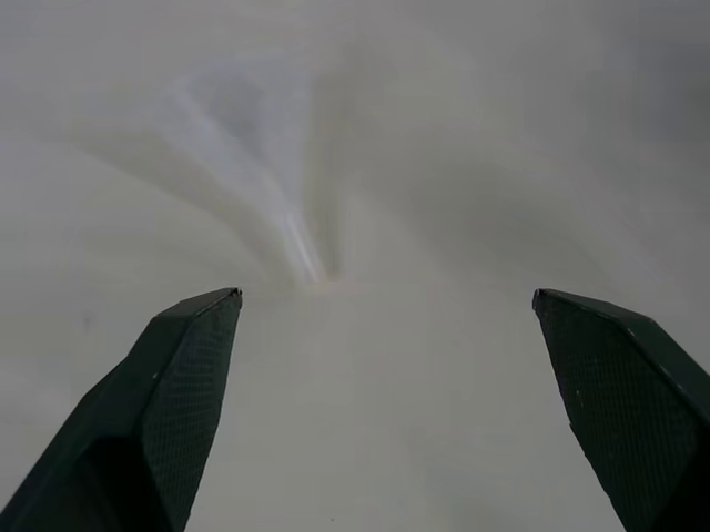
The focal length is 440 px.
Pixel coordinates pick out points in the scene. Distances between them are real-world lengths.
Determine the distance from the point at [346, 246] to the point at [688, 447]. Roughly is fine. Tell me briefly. About 11 cm, straight-line.
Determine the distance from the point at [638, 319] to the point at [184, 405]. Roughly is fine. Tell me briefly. About 7 cm, straight-line.
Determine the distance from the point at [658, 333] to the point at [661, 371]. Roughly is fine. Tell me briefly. About 1 cm, straight-line.
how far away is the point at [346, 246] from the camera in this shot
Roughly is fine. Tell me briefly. The camera is 15 cm from the point at [346, 246].
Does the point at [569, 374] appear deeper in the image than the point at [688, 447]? Yes
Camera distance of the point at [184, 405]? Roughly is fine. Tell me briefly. I'd say 7 cm.
